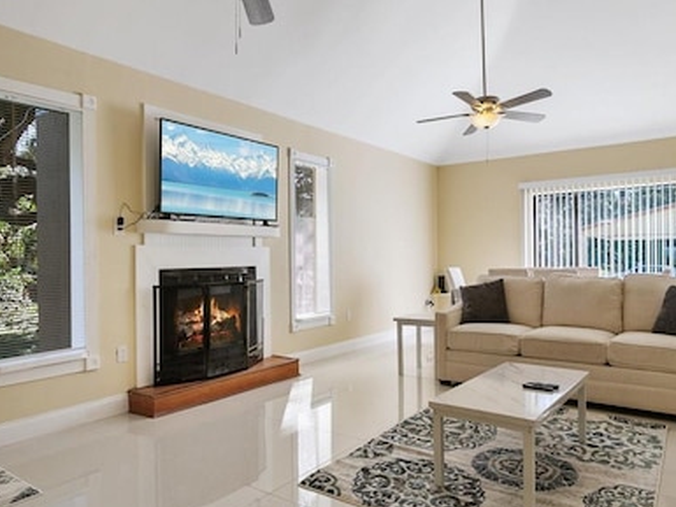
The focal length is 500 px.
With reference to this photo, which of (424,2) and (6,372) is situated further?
(424,2)

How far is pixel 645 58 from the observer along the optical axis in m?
5.27

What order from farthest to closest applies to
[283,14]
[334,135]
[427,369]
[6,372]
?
[334,135]
[427,369]
[283,14]
[6,372]

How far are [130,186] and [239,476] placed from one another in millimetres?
2380

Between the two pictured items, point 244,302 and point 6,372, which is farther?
point 244,302

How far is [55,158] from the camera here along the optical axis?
3.58 metres

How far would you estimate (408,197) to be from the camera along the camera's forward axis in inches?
284

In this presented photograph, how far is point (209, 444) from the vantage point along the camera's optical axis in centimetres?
306

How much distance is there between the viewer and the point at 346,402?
387 centimetres

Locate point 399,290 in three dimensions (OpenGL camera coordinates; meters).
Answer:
(0.87, -0.52, -6.98)

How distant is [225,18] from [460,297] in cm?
306

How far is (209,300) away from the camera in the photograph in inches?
168

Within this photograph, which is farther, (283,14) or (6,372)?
(283,14)

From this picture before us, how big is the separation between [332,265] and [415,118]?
2200 millimetres

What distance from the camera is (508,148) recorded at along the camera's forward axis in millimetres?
7172

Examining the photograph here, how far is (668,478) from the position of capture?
2.45m

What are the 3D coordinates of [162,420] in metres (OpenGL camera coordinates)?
(-1.23, -1.18, -3.56)

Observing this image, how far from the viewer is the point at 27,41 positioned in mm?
3362

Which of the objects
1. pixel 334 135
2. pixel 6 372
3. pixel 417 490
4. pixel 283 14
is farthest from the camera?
pixel 334 135

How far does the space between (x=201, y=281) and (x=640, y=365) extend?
340 cm

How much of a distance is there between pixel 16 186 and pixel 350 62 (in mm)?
3051

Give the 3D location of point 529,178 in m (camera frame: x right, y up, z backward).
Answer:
(2.80, 1.10, -7.21)

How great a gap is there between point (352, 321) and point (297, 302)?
95 cm
